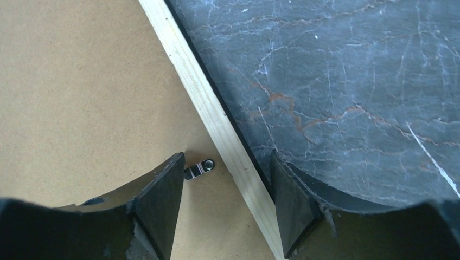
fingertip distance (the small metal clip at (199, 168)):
0.02m.
